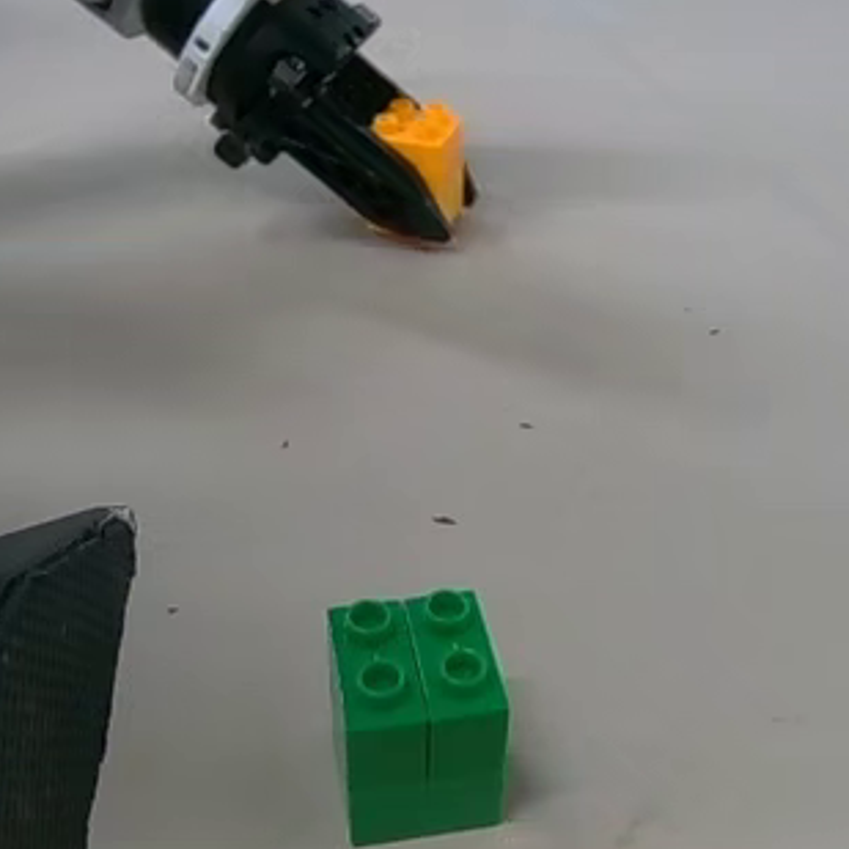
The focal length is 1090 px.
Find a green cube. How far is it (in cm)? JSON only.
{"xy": [410, 712], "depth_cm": 18.8}
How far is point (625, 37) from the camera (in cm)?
62.9
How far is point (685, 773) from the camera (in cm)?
22.3
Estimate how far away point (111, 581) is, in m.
0.096
